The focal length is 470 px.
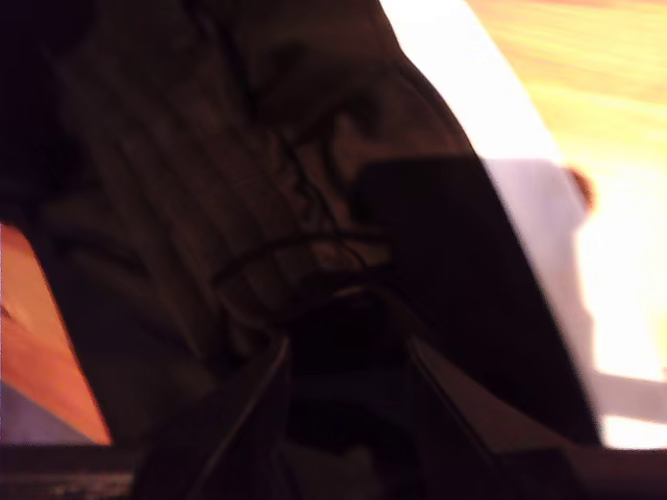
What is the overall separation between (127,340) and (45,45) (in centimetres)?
18.3

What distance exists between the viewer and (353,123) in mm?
211

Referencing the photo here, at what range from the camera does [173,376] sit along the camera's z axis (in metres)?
0.255

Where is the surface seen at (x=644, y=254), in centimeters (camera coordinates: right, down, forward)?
(11.4, 0.2, 17.9)

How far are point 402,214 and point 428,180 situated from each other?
0.018 metres

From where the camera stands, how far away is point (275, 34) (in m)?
0.220

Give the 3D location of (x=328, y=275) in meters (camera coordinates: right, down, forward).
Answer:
(-0.005, 0.012, 0.220)

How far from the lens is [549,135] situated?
19.0 cm

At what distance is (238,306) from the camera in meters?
0.236

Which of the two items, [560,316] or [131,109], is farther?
[131,109]

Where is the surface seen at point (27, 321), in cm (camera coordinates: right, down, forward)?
(-20.1, 4.6, 30.7)

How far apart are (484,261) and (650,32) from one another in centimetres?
10.6

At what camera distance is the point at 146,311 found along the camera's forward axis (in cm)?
26.0

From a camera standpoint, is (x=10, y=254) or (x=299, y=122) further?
(x=10, y=254)

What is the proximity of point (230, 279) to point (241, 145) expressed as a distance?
0.222 ft

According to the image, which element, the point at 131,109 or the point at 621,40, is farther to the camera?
the point at 131,109

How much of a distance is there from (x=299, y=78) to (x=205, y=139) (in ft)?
0.200

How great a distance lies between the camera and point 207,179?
243mm

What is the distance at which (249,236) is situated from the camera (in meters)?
0.233

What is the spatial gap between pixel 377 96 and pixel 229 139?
0.080 m

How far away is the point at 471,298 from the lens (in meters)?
0.196
